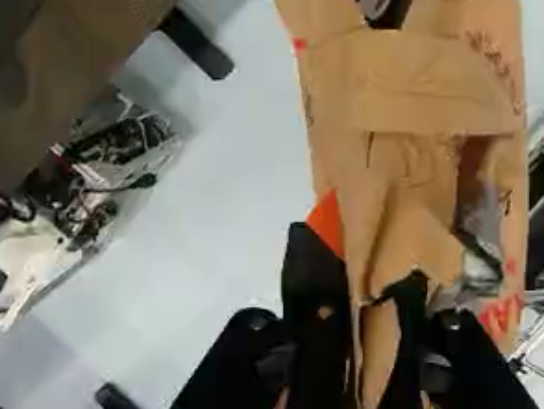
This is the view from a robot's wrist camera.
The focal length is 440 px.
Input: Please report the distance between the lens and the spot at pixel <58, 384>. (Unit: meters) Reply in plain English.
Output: The distance from the camera to the spot at pixel <58, 384> is 1.859 m.
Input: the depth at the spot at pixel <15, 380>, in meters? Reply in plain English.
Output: The spot at pixel <15, 380> lies at roughly 1.915 m from the camera.
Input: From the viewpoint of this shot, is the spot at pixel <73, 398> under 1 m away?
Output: No
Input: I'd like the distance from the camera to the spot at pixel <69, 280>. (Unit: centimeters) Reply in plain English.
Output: Relative to the camera, the spot at pixel <69, 280> sits at a depth of 164.8 cm.
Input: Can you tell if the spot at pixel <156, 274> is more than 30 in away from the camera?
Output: Yes
